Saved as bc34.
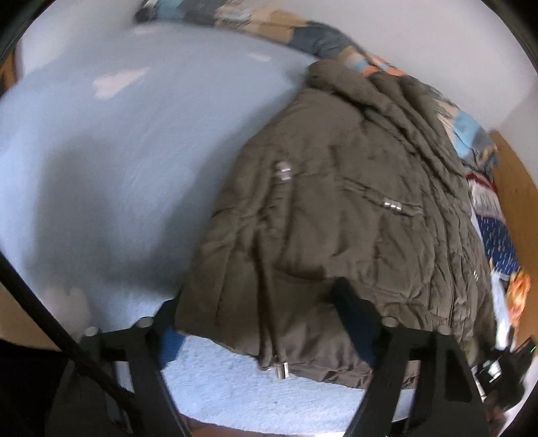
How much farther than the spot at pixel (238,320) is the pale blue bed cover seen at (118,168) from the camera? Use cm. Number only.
4.8
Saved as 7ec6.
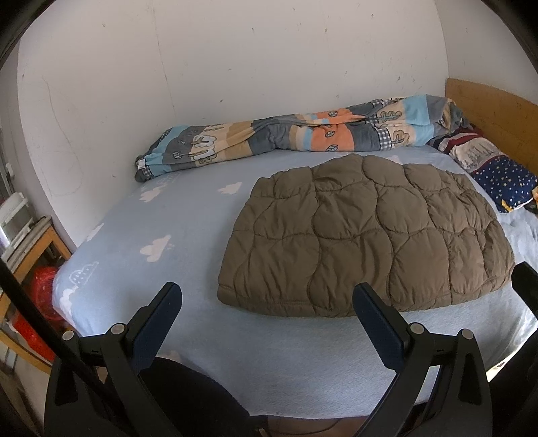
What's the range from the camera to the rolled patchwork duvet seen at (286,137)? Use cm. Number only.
78.5
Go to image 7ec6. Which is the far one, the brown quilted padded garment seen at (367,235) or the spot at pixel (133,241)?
spot at pixel (133,241)
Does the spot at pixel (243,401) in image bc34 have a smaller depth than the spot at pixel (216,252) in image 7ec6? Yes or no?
yes
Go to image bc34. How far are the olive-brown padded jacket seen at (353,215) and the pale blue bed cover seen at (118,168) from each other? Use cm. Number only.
19.6
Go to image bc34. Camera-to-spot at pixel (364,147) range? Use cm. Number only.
20.8
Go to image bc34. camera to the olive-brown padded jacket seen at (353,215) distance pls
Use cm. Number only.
15.0
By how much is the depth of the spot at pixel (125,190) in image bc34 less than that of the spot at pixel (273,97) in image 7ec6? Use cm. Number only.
93.2
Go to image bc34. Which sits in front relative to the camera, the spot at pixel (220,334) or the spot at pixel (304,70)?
spot at pixel (220,334)
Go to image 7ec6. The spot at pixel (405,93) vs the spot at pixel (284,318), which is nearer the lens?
spot at pixel (284,318)
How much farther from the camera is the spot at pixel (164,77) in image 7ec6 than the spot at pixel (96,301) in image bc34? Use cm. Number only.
88.5
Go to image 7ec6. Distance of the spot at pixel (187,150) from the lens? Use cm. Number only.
84.8
